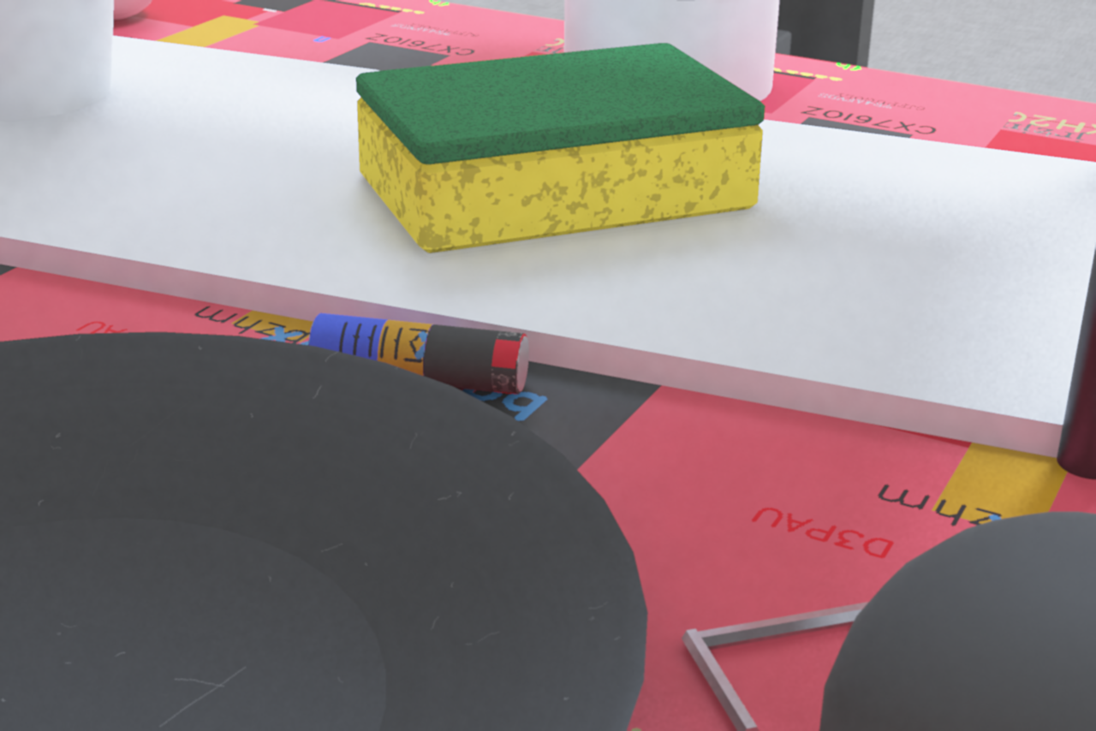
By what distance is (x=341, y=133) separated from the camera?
0.515 m

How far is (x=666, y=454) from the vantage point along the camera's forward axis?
14.03 inches

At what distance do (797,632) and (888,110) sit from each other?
312mm

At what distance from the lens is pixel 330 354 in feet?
1.128

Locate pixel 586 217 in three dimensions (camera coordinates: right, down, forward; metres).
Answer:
(0.011, -0.040, 0.442)

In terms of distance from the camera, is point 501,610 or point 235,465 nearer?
point 501,610

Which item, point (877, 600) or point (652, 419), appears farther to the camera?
point (652, 419)

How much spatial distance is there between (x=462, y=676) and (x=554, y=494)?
42 mm

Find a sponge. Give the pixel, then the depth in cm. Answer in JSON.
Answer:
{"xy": [556, 144], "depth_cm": 42.9}

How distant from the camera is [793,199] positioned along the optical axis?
1.540ft

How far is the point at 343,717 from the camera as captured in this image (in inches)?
10.64

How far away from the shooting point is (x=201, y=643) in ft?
0.944

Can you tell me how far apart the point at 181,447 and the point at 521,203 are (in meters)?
0.134

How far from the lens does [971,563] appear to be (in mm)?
209

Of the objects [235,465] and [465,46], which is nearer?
[235,465]

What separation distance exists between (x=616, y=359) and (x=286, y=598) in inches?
4.59

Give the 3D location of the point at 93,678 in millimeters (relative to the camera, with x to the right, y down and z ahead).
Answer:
(-78, 54, 278)

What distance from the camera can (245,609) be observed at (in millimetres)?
297
